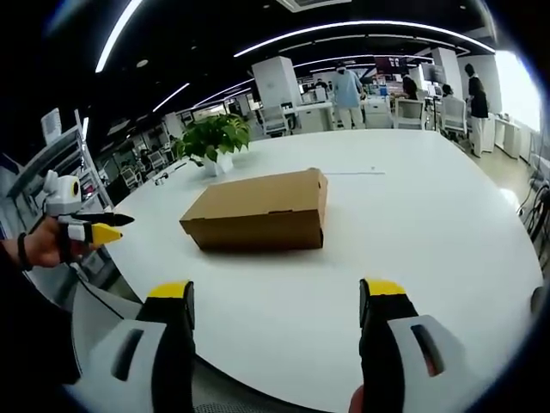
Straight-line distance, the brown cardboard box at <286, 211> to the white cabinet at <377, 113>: 289.7 cm.
